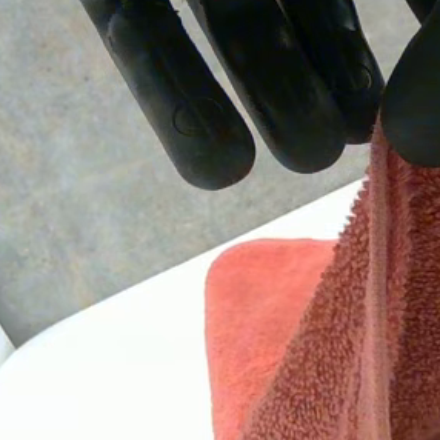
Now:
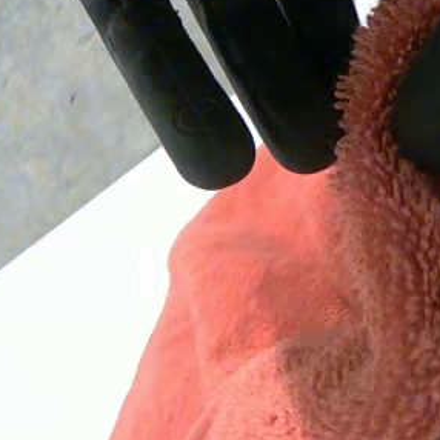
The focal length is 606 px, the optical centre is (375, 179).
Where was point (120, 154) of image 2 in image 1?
[305, 184]
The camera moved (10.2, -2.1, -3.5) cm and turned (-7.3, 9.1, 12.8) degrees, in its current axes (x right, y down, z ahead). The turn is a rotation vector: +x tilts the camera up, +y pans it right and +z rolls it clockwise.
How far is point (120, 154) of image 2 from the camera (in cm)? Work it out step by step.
Same point in image 1: (305, 184)
Lens distortion: small
Corrected for the turn = (305, 184) rotated by (7.3, -9.1, -12.8) degrees = (199, 133)
Shift in x = 199 − 120 = 79 px
Pixels from centre = 199 − 375 = -176 px
Depth = (focal length × move right − pixels from centre × move ahead) ÷ shift = (606 × 10.2 − (-176) × (-3.5)) ÷ 79 = (6181.2 − 616) ÷ 79 = 5565.2 ÷ 79 = 70.4 cm
